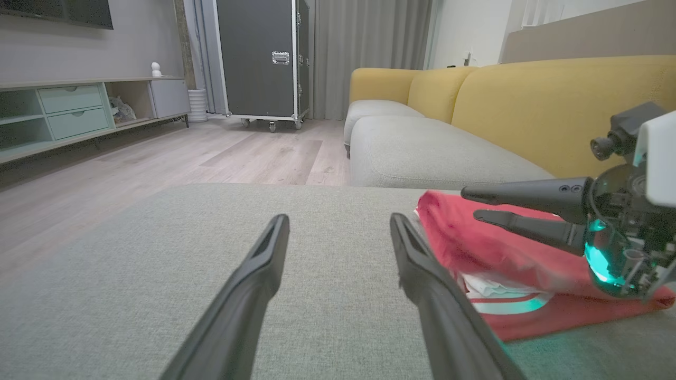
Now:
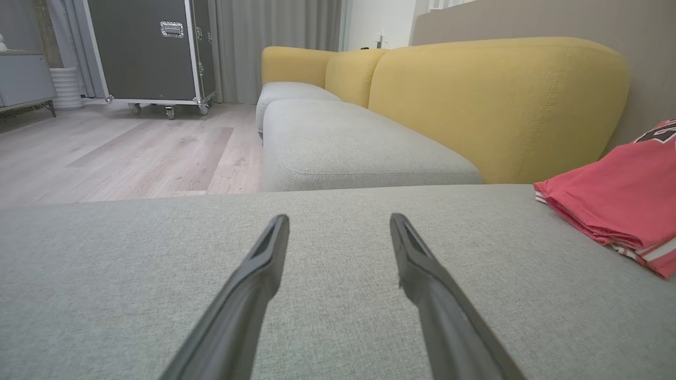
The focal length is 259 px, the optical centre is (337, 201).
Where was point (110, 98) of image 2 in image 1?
[229, 114]
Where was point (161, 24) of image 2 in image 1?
[273, 54]
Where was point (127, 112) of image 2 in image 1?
[239, 125]
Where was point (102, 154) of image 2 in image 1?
[224, 158]
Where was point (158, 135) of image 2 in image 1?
[263, 145]
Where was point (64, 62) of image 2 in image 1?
[197, 85]
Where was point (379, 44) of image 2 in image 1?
[466, 61]
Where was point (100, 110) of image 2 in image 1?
[219, 123]
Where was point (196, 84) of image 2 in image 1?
[295, 103]
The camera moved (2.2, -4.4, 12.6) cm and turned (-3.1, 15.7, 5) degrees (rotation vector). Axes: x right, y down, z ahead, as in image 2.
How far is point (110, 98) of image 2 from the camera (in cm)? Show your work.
In image 1: (229, 114)
Lens distortion: too large to triangulate
Estimated depth ~ 197.6 cm
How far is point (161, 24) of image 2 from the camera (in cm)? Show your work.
In image 1: (273, 54)
Lens distortion: too large to triangulate
Estimated depth ~ 186.5 cm
